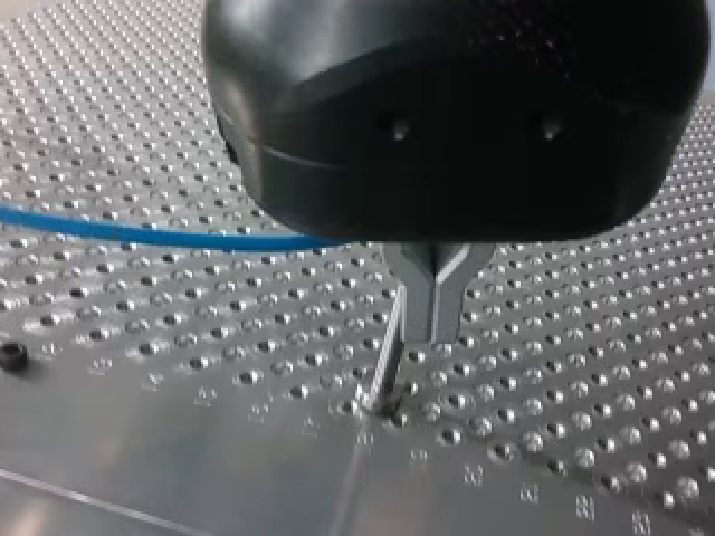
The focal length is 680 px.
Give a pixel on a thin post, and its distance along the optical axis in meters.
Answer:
[385,369], 0.250 meters

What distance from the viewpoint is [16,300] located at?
27.2cm

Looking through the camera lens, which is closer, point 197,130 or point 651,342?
point 651,342

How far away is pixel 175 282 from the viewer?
0.301m

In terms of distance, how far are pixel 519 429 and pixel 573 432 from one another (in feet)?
0.075

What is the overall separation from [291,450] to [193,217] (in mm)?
157

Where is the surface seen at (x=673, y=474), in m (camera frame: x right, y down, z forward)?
(0.121, 0.079, 0.256)

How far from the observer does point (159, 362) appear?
0.844 ft

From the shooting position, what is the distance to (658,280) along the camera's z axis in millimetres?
381

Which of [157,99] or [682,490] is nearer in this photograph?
[682,490]

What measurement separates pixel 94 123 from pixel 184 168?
7.1cm

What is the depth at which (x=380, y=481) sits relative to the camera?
8.97 inches

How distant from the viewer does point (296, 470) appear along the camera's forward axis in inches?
8.89

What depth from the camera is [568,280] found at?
1.192 ft

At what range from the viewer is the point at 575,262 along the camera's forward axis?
380 mm

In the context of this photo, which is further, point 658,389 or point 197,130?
point 197,130

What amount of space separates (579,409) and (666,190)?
0.928 ft

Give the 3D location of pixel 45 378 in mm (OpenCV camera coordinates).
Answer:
(-109, 39, 241)
